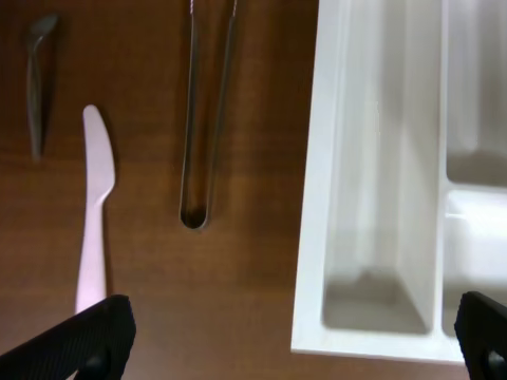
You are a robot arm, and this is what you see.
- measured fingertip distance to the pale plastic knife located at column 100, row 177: 0.244m
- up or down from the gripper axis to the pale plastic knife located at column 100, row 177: down
